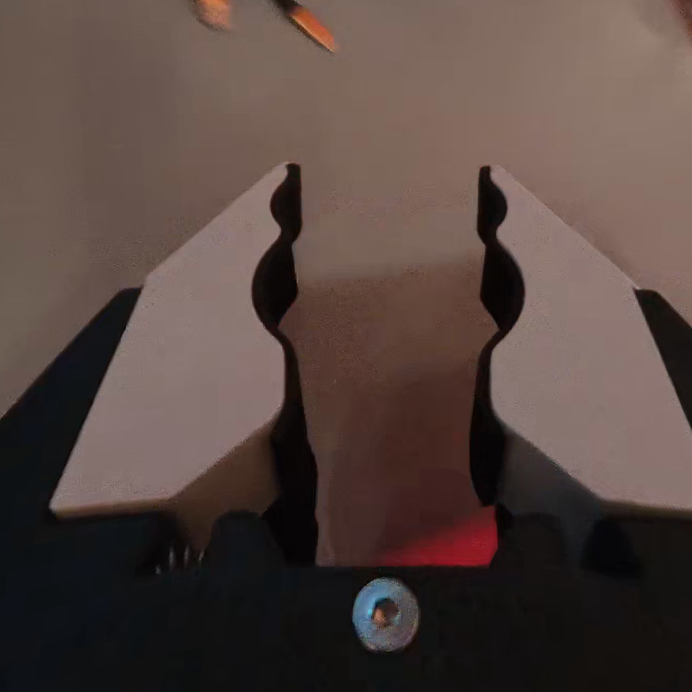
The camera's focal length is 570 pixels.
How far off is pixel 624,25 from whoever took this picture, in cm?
38.7 cm.
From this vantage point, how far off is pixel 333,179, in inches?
12.0 in.
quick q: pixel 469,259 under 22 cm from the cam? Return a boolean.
False
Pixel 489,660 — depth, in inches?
2.1 in.
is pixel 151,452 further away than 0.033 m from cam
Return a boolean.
True
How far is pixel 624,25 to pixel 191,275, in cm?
44.9 cm.
